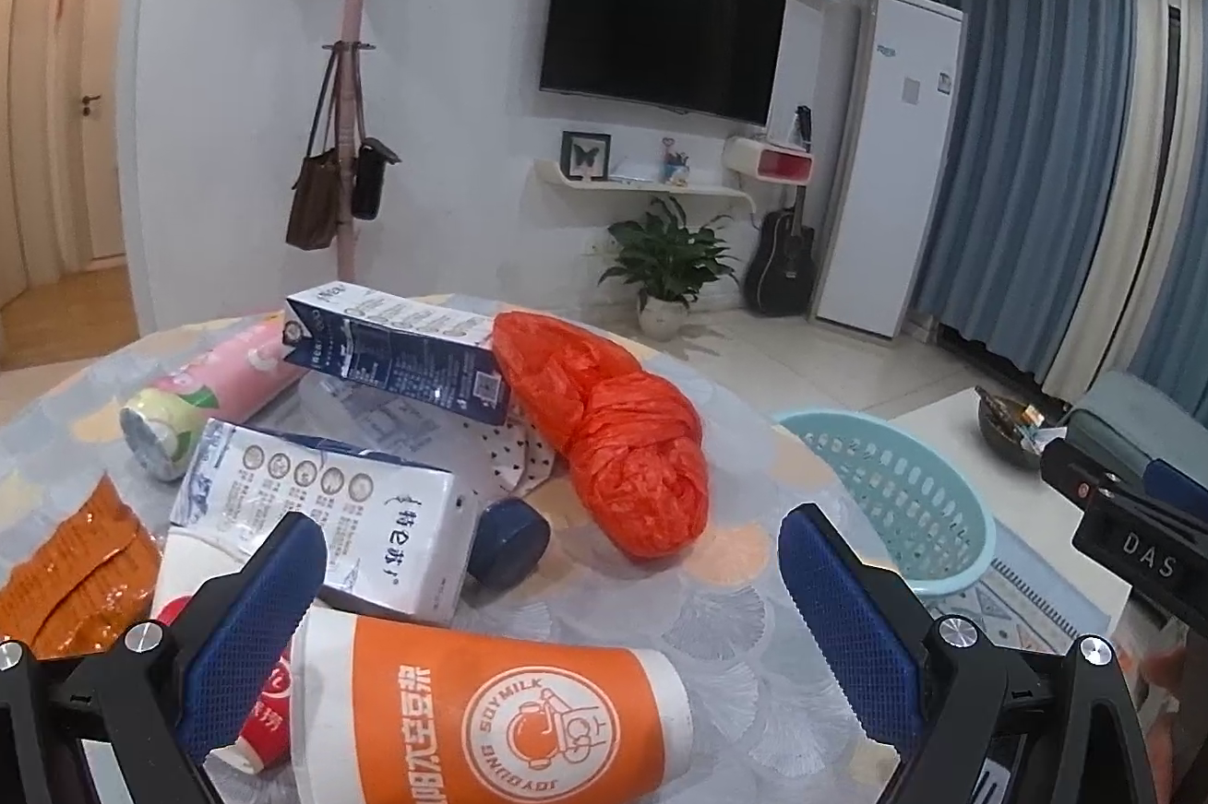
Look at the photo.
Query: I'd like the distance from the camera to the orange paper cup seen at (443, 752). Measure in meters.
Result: 0.129
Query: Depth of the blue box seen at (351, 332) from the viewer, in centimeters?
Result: 27.5
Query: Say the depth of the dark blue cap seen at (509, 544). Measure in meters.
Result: 0.228
